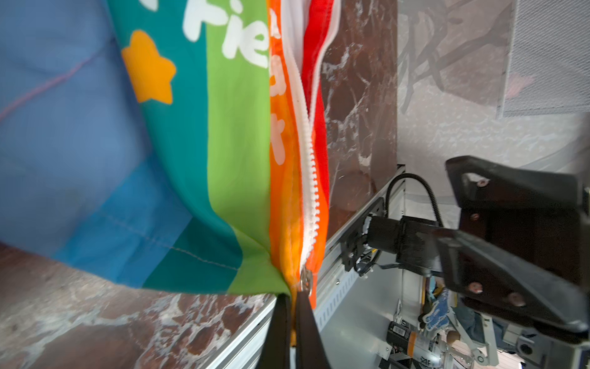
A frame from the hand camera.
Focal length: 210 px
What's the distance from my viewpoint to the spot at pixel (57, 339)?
Approx. 12.2 centimeters.
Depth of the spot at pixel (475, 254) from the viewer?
Approx. 12.3 centimeters.
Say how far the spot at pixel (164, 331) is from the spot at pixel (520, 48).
Approx. 66.1 centimeters.
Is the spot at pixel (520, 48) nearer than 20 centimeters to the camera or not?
No.
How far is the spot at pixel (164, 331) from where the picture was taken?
Approx. 16.7 centimeters.
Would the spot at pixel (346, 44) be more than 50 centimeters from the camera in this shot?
No.
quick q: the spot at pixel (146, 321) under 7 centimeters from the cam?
No.
